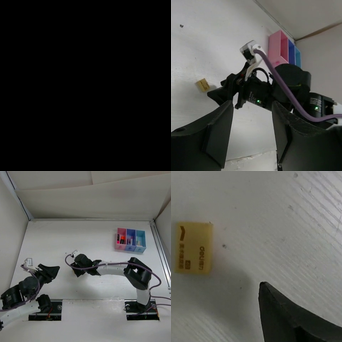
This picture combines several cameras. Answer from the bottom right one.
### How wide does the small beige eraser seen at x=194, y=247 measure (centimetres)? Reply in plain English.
Measured across, the small beige eraser seen at x=194, y=247 comes to 2.2 centimetres.

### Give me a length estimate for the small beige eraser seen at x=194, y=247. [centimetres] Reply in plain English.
The physical length of the small beige eraser seen at x=194, y=247 comes to roughly 3.2 centimetres.

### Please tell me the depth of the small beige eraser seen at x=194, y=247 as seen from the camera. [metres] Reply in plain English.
Looking through the camera, the small beige eraser seen at x=194, y=247 is about 0.155 metres away.

